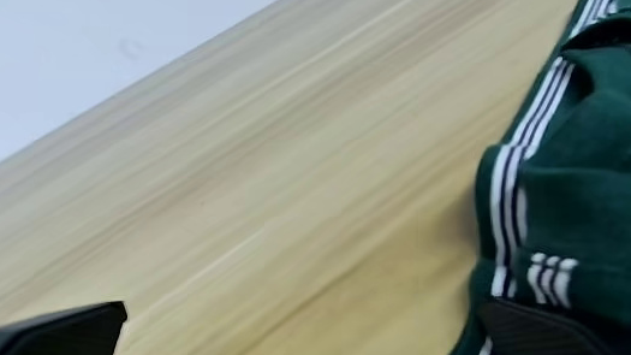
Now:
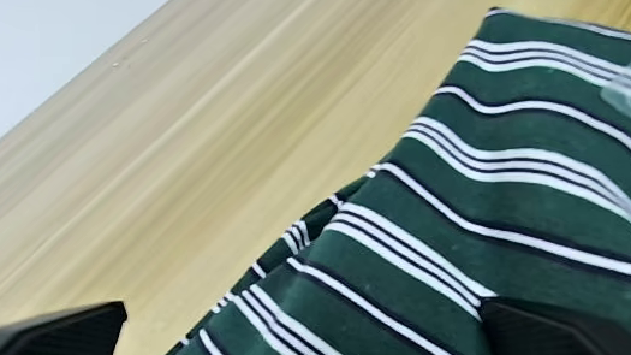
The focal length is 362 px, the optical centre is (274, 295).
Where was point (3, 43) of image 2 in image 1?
out of view
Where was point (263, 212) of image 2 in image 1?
[378, 78]
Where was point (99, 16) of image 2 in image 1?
out of view
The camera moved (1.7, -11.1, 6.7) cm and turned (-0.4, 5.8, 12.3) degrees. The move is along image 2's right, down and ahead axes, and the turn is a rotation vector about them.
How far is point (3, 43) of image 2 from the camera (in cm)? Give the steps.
Same point in image 1: out of view, so can't triangulate
Depth ~ 40.4 cm
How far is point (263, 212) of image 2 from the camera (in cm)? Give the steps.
Same point in image 1: (378, 78)
Lens distortion: small
With the camera's turn undone = (378, 78) rotated by (0.4, -5.8, -12.3) degrees = (292, 65)
Shift in y = 65 - 212 = -147 px
Pixels from centre = 65 - 295 = -230 px
Depth = (focal length * move down - pixels from centre * move ahead) / shift = (362 * (-11.1) - (-230) * 6.7) / (-147) = (-4018.2 - (-1541)) / (-147) = -2477.2 / (-147) = 16.9 cm
